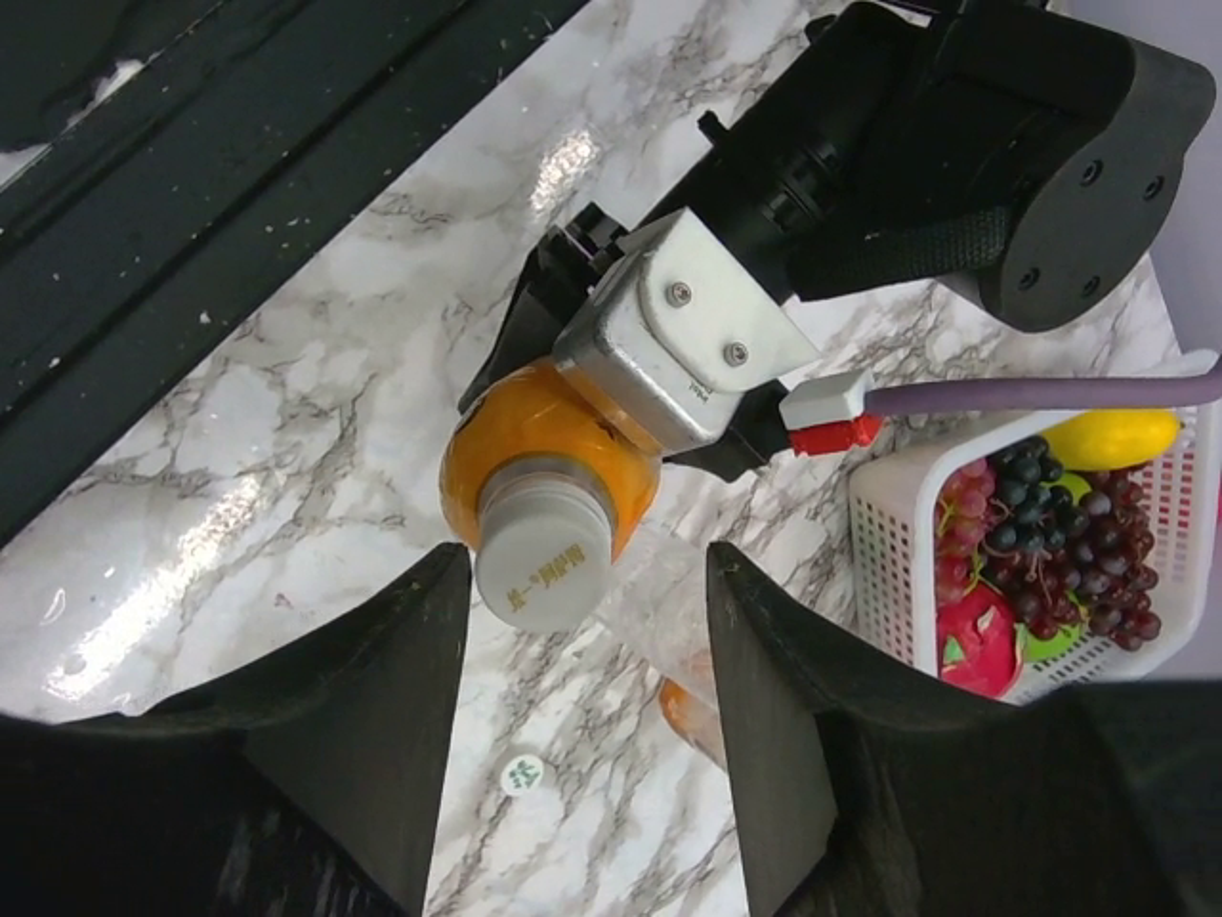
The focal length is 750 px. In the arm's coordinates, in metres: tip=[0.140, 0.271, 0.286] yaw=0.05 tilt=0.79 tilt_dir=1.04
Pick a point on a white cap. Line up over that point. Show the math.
White cap: at (545, 530)
Spot straight below the gripper: (560, 544)
Offset right in the image ~ -0.003 m
Offset up in the image ~ 0.003 m
Image right, in the arm's axes = (cos(yaw), sin(yaw)) = (cos(0.05), sin(0.05)) = (0.999, 0.050)
Image up, in the arm's axes = (-sin(yaw), cos(yaw)) = (-0.050, 0.999)
Move = offset right * image right + offset up * image up = -0.003 * (0.999, 0.050) + 0.003 * (-0.050, 0.999) = (-0.003, 0.003) m
New position = tip + move = (0.140, 0.271) + (-0.003, 0.003) = (0.137, 0.274) m
Distance to move = sqrt((-0.003)**2 + 0.003**2) = 0.004 m
Lined up to begin with (within 0.02 m)? 0.004 < 0.02, so yes
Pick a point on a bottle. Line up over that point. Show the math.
Bottle: at (548, 488)
Spot straight below the gripper: (560, 544)
Offset right in the image ~ 0.002 m
Offset up in the image ~ 0.010 m
Image right, in the arm's axes = (cos(yaw), sin(yaw)) = (cos(0.05), sin(0.05)) = (0.999, 0.050)
Image up, in the arm's axes = (-sin(yaw), cos(yaw)) = (-0.050, 0.999)
Move = offset right * image right + offset up * image up = 0.002 * (0.999, 0.050) + 0.010 * (-0.050, 0.999) = (0.001, 0.010) m
New position = tip + move = (0.140, 0.271) + (0.001, 0.010) = (0.141, 0.281) m
Distance to move = sqrt(0.001**2 + 0.010**2) = 0.010 m
Lined up to begin with (within 0.02 m)? 0.010 < 0.02, so yes
